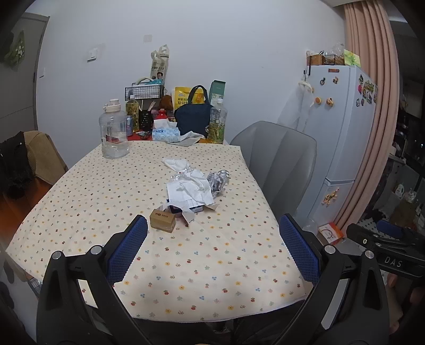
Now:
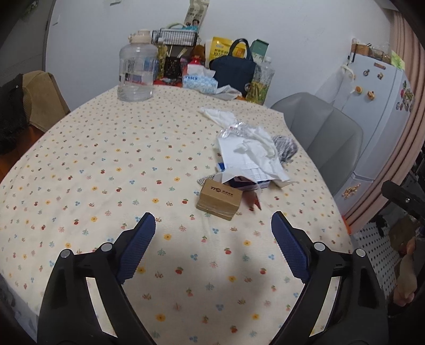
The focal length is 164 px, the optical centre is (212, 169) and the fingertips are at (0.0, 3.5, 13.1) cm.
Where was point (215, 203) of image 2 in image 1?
[158, 222]
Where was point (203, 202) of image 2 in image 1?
[153, 223]
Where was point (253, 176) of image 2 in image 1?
[188, 204]
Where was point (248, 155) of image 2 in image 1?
[185, 191]
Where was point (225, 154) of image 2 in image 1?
[170, 193]
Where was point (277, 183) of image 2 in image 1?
[209, 207]
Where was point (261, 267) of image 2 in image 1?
[188, 258]
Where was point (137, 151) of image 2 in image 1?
[118, 197]
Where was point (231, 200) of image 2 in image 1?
[166, 219]
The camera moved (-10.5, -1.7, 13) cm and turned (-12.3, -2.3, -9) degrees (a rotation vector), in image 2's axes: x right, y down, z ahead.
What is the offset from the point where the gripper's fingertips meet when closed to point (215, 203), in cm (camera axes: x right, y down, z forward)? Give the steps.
In image 1: (158, 222)
Lens distortion: too large to triangulate
Estimated depth ≈ 18.0 cm
Right of the camera = (x - centre x) × depth / focal length = (215 - 212) × 18.0 / 164 = 0.3 cm
Down from the camera = (y - centre y) × depth / focal length = (203 - 169) × 18.0 / 164 = 3.7 cm
Offset = (right, down, depth) - fingertips = (0.3, 3.7, 18.0) - (0.0, 3.5, 13.1) = (0.3, 0.2, 4.9) cm
Would closing now pinch that exact spot? no
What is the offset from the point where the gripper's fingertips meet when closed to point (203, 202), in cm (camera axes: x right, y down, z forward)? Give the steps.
In image 1: (153, 223)
Lens distortion: too large to triangulate
Estimated depth ≈ 18.4 cm
Right of the camera = (x - centre x) × depth / focal length = (203 - 212) × 18.4 / 164 = -1.0 cm
Down from the camera = (y - centre y) × depth / focal length = (202 - 169) × 18.4 / 164 = 3.7 cm
Offset = (right, down, depth) - fingertips = (-1.0, 3.7, 18.4) - (0.0, 3.5, 13.1) = (-1.0, 0.2, 5.3) cm
Would closing now pinch that exact spot? no
